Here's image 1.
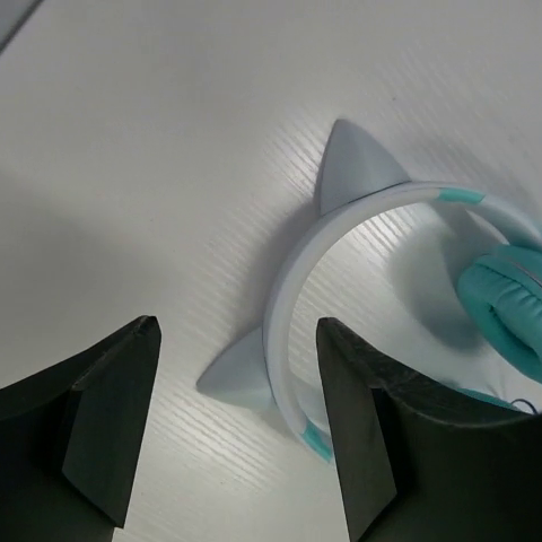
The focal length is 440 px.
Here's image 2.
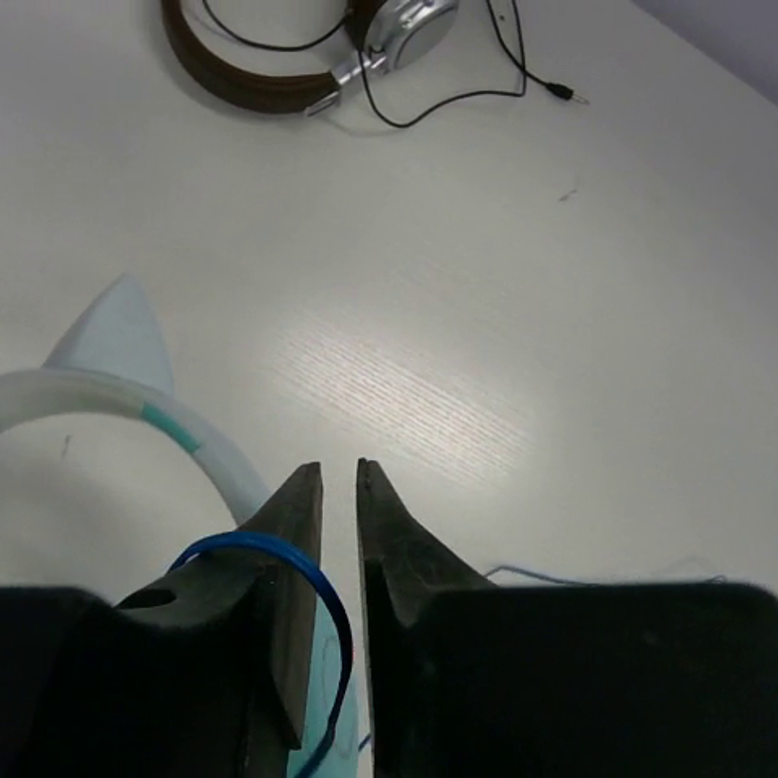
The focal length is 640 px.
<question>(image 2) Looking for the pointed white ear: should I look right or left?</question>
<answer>Left.</answer>
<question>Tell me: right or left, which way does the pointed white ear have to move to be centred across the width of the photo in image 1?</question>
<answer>Left.</answer>
